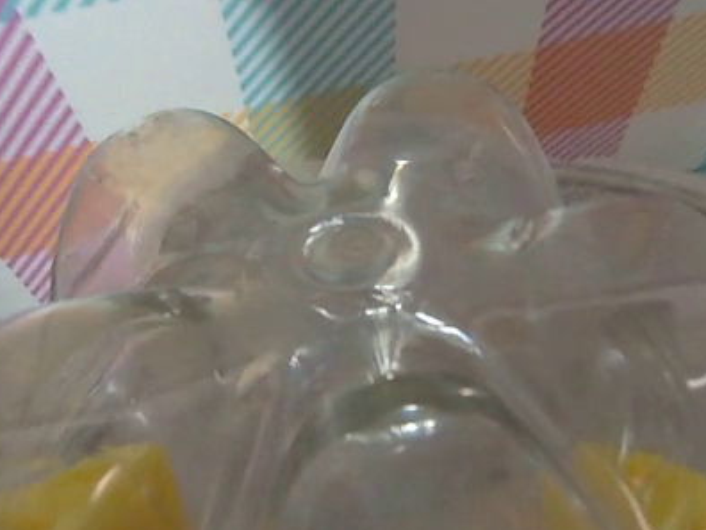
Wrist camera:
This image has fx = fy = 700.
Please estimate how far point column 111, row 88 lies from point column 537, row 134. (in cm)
28.0 centimetres
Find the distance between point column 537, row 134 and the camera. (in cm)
47.8 centimetres
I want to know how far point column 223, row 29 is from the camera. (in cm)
34.1 centimetres
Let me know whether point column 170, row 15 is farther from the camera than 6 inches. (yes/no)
Yes
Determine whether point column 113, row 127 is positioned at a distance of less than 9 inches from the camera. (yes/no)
No
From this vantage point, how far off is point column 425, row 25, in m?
0.370 metres
